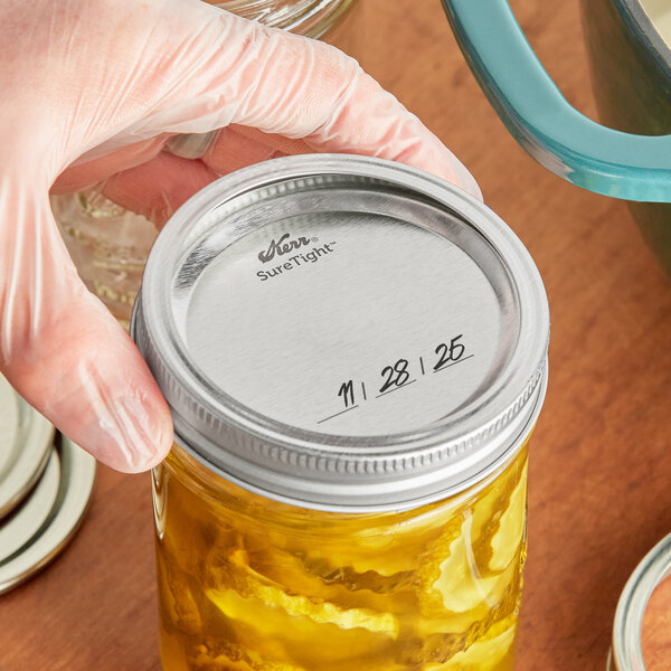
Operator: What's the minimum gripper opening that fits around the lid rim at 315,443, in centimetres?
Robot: It's about 8.9 centimetres across.
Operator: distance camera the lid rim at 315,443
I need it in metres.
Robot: It's about 0.346 metres away.
